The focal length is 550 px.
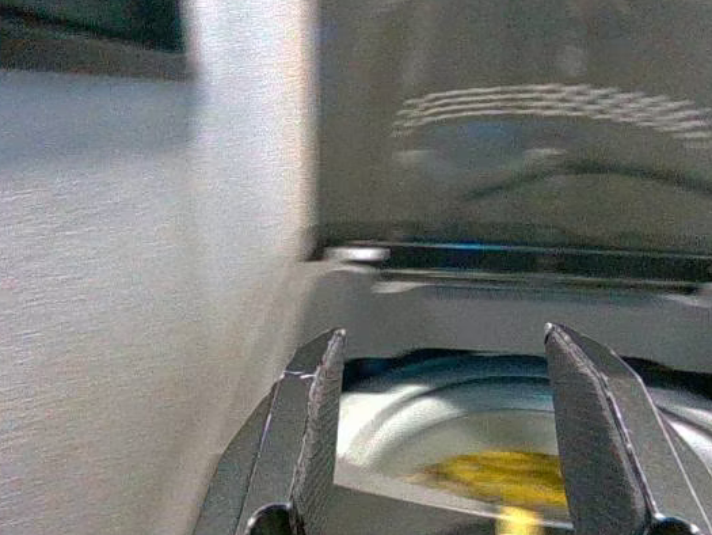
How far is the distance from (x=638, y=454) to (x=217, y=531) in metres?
0.054

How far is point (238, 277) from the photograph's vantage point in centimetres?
72.2

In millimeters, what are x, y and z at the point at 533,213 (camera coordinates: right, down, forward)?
(161, -48, 498)

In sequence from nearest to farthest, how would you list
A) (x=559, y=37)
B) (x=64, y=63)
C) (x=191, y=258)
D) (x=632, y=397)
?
(x=632, y=397)
(x=64, y=63)
(x=559, y=37)
(x=191, y=258)

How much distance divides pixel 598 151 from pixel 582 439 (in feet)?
1.464

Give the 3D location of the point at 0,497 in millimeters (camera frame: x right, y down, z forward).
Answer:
(-229, 149, 362)

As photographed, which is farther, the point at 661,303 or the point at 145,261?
the point at 145,261

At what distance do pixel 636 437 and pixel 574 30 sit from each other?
0.456 meters

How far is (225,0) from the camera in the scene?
0.608 metres

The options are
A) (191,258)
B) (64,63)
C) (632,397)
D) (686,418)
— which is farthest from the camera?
(191,258)

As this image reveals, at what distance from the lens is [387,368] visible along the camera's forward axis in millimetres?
545

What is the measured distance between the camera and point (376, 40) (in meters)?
0.460

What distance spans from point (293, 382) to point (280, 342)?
0.287 meters

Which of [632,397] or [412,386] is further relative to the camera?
[412,386]

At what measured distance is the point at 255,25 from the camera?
2.030 feet

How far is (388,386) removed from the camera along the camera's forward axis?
53.8 cm

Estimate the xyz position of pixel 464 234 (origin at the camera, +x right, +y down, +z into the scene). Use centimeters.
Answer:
(10.0, -3.0, 50.8)

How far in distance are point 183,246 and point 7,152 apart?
11.28 inches

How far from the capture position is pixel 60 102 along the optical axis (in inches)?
16.03

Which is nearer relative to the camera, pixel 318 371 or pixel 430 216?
pixel 318 371

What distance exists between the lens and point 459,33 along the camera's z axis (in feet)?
1.495

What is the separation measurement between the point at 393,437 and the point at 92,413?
0.266 metres

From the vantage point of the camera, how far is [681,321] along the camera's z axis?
470 millimetres
